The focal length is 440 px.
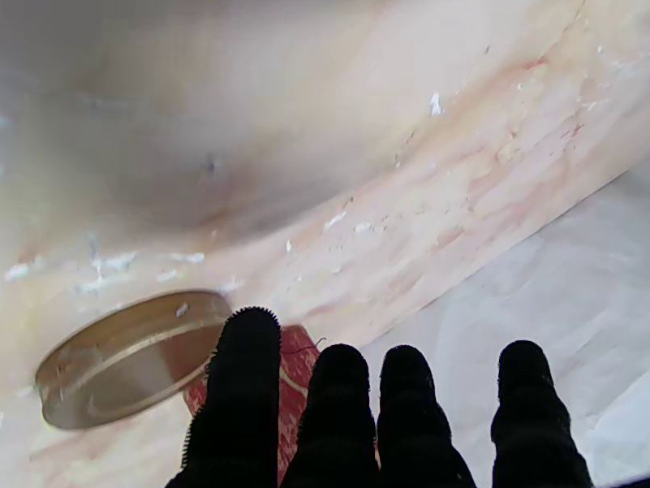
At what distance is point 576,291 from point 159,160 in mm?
636

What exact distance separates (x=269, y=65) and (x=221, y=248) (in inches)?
3.66

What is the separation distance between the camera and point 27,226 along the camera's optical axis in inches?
5.75

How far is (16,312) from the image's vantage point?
173 mm

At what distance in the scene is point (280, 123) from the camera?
16.6 centimetres

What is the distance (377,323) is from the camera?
0.490 meters

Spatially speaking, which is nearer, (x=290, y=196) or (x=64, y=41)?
(x=64, y=41)

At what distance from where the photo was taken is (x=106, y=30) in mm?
113

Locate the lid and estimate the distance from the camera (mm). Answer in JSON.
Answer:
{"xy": [128, 359], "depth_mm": 204}

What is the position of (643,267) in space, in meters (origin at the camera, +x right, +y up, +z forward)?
(0.484, -0.036, 0.606)

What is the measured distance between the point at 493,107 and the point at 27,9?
216mm

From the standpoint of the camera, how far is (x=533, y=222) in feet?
1.838

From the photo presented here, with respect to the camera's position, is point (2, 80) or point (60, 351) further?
point (60, 351)

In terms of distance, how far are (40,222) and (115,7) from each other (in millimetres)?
71

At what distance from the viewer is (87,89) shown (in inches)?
4.80

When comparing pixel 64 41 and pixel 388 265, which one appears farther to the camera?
pixel 388 265

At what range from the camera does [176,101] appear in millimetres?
137

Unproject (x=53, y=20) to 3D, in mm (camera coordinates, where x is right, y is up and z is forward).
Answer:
(-57, 48, 106)
